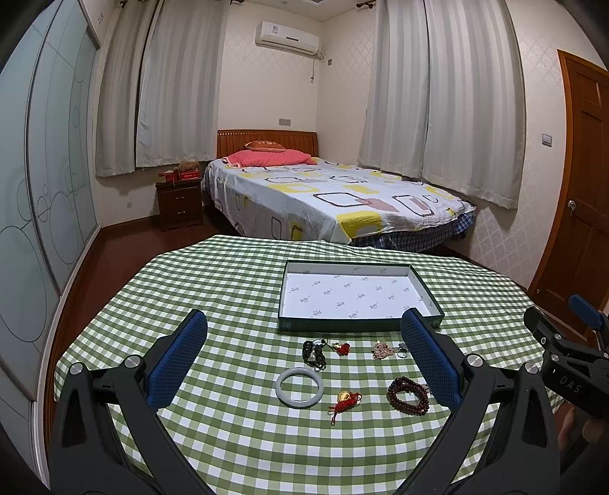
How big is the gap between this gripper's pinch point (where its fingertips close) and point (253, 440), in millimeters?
225

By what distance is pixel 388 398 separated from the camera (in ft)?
0.871

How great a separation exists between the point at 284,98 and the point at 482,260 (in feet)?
9.012

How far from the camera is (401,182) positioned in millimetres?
1746

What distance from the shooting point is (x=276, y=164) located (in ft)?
7.016

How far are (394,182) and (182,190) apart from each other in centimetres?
184.6

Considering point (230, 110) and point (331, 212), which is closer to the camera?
point (331, 212)

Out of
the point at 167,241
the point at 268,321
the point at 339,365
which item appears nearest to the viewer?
the point at 339,365

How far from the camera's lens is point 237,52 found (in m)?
1.892

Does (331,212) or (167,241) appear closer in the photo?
(331,212)

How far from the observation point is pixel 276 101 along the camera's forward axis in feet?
8.043

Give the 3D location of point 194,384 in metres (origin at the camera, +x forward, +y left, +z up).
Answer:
(0.272, 0.161, -0.202)

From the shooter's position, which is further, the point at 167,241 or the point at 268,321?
the point at 167,241

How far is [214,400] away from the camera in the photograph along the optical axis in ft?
0.831

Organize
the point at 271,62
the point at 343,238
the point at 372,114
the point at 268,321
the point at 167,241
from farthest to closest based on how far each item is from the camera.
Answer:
the point at 271,62 → the point at 372,114 → the point at 167,241 → the point at 343,238 → the point at 268,321

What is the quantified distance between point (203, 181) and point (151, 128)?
829 millimetres

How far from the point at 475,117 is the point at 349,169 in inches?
51.53

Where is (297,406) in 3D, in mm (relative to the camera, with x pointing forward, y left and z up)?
(260, 10, -215)

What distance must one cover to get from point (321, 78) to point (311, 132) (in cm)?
80.1

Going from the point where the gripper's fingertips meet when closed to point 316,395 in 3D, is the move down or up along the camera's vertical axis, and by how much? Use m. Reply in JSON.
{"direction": "down", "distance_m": 0.170}

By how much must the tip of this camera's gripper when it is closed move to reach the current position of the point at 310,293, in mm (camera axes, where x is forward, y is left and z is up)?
(368, -13, -68)

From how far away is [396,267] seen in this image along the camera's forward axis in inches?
22.34

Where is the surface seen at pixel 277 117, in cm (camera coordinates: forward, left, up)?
(254.3, 33.7, 156.2)

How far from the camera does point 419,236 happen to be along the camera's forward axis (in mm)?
1081

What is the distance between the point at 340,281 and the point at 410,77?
79.76 inches

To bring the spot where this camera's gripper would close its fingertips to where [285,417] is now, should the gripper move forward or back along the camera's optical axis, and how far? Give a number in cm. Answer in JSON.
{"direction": "forward", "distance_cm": 11.3}

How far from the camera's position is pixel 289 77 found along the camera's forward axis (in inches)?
93.59
